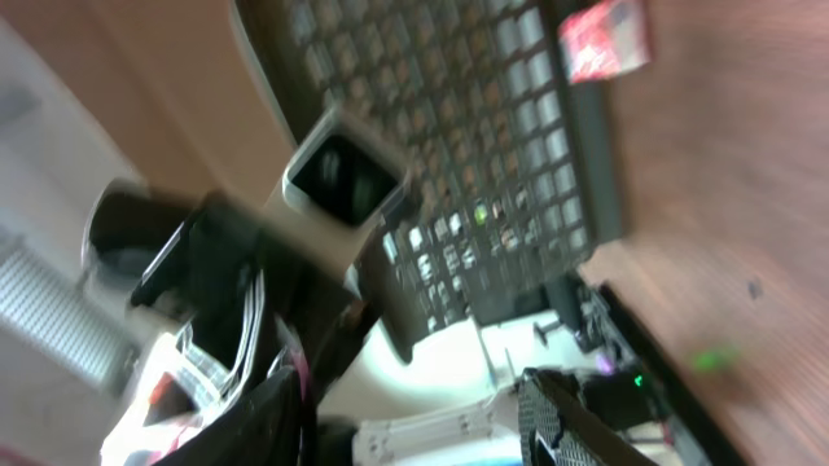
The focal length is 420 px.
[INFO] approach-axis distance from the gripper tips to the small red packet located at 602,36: 26 cm.
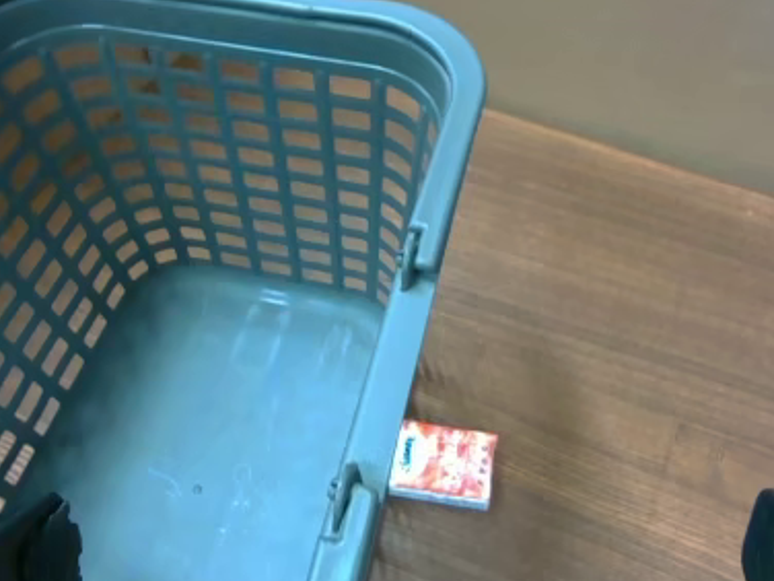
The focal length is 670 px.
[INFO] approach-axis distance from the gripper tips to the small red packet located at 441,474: 30 cm.
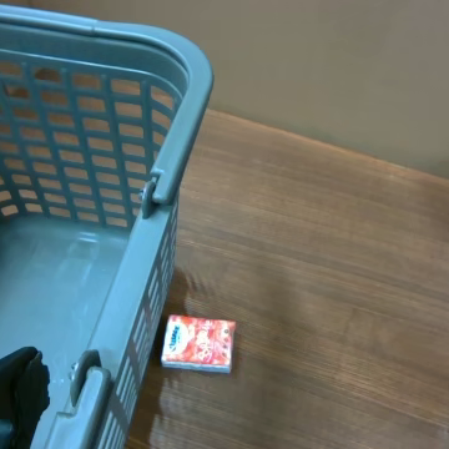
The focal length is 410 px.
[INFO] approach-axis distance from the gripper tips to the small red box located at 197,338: 26 cm.
